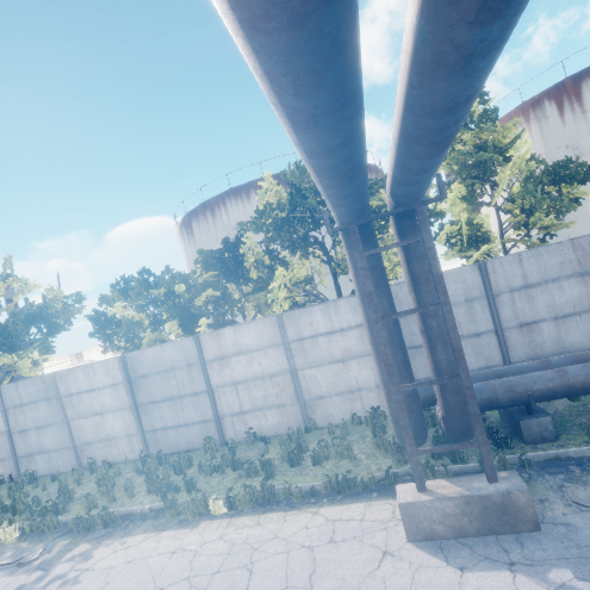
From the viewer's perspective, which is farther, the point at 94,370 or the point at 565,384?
the point at 94,370

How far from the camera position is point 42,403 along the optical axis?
13.7m

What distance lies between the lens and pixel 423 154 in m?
3.56

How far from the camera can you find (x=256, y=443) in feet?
38.3

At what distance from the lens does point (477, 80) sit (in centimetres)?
240

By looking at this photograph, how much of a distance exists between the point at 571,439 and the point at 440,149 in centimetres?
702

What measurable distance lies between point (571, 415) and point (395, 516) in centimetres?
503

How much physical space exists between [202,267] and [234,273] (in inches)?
95.6

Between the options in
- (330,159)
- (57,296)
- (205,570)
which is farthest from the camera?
(57,296)

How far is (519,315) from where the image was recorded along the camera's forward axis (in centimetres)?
1042

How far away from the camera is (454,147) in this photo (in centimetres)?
1724

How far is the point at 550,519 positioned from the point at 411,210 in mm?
4824

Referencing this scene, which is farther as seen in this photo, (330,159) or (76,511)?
(76,511)

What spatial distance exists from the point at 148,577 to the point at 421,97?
777 cm

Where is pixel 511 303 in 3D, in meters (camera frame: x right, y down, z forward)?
(5.70, 0.25, 10.44)

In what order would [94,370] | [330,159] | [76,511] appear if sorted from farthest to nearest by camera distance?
[94,370]
[76,511]
[330,159]

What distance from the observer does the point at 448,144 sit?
11.6 ft

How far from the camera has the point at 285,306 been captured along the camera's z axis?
14.5 meters

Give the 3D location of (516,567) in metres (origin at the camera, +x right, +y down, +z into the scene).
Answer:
(2.71, 3.36, 4.75)

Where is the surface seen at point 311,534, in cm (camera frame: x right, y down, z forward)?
(27, 406, 636)

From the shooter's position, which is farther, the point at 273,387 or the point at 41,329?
the point at 41,329

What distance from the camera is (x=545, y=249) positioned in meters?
10.2

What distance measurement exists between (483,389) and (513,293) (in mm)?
3671
